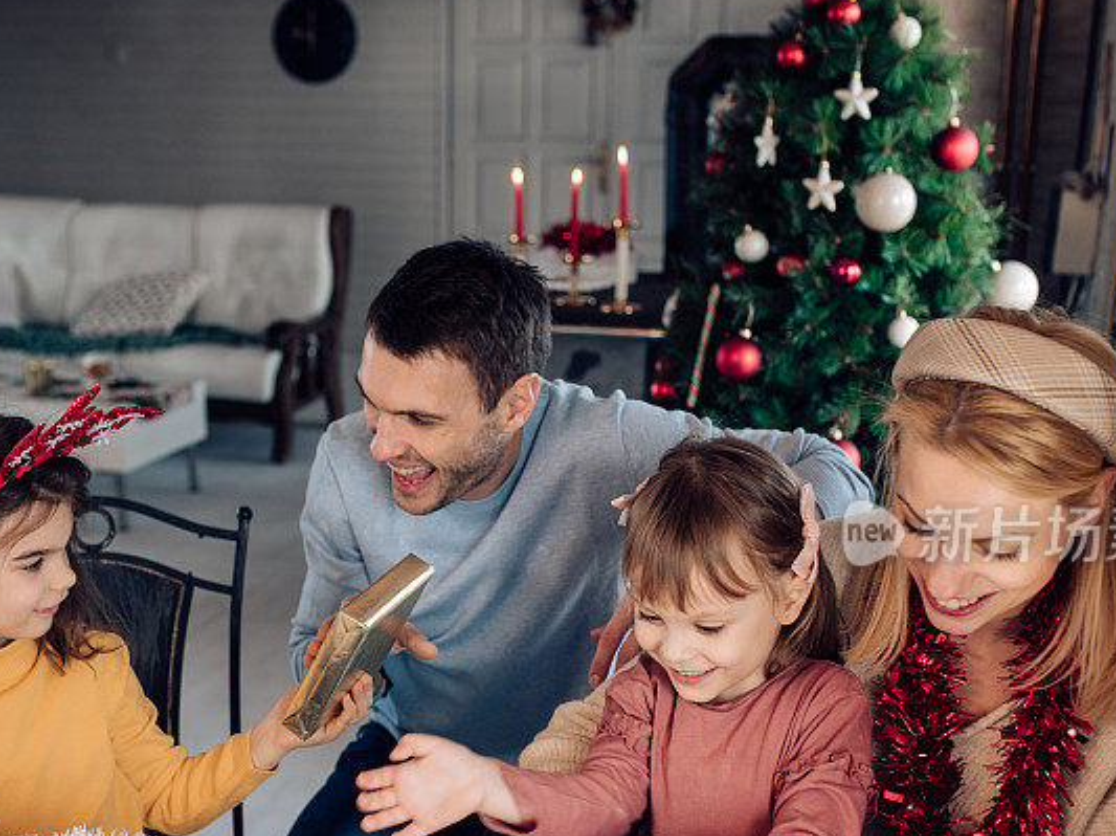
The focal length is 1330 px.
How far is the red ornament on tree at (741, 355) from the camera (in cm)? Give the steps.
Edges: (714, 359), (762, 359)
Actual span ≈ 10.8 cm
Span in pixels = 762 − 714 = 48 px
Distance from the camera = focal length × actual span / span in pixels = 1330 × 10.8 / 48 = 299.3 cm
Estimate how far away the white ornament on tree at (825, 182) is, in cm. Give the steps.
Edges: (825, 158), (825, 210)
Actual span ≈ 11.3 cm
Span in pixels = 210 − 158 = 52 px
Distance from the camera = focal length × actual span / span in pixels = 1330 × 11.3 / 52 = 289.0 cm
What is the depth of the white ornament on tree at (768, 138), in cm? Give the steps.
Edges: (766, 114), (770, 166)
Actual span ≈ 11.6 cm
Span in pixels = √((770 − 766)² + (166 − 114)²) = 52 px
Distance from the camera = focal length × actual span / span in pixels = 1330 × 11.6 / 52 = 296.7 cm
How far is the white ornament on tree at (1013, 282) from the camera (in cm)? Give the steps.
Edges: (987, 289), (1040, 289)
Actual span ≈ 11.6 cm
Span in pixels = 1040 − 987 = 53 px
Distance from the camera = focal length × actual span / span in pixels = 1330 × 11.6 / 53 = 291.1 cm
